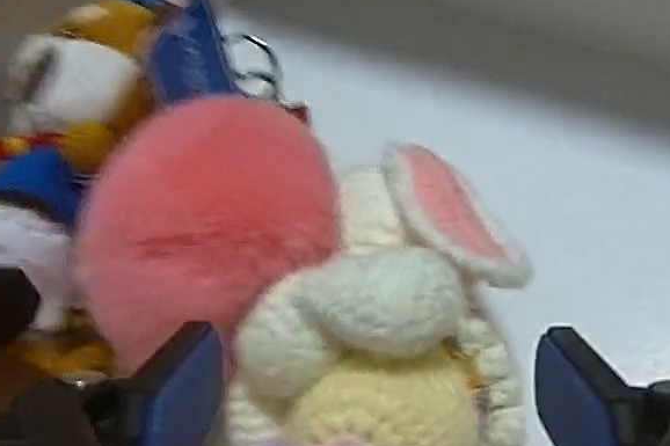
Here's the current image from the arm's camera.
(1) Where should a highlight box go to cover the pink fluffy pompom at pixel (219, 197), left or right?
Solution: Left
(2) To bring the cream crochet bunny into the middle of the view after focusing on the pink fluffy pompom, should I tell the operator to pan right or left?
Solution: Right
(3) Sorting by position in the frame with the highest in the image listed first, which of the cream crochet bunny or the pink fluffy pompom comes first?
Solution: The pink fluffy pompom
